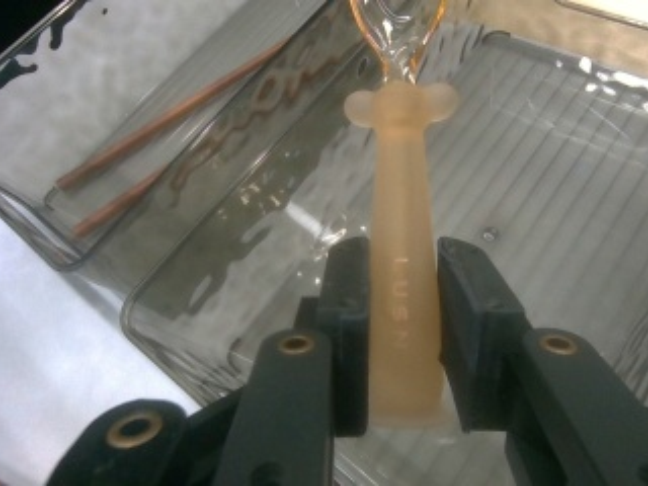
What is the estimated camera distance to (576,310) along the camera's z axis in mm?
188

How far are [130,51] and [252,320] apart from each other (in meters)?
0.207

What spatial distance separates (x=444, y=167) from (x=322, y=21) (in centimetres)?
9.6

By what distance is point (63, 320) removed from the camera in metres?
0.263

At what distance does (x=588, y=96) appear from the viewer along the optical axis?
0.232m

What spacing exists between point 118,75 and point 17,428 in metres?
0.219

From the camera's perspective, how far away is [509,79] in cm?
25.1

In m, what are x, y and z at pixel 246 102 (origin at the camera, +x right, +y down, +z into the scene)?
(-0.033, -0.061, 0.195)

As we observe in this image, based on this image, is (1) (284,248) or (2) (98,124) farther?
(2) (98,124)

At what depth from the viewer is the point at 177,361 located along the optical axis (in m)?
0.164

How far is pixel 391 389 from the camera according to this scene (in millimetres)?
80

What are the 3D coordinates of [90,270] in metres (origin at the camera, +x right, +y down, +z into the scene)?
(-0.091, 0.011, 0.180)

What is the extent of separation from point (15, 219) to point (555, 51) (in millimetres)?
296

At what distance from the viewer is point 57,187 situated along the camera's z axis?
12.01 inches

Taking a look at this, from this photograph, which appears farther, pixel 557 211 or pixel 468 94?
pixel 468 94

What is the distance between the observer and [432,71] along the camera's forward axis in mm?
248

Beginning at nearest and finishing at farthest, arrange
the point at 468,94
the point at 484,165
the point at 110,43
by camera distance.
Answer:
the point at 484,165, the point at 468,94, the point at 110,43

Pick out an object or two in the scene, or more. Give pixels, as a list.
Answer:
- whisk [397, 203]
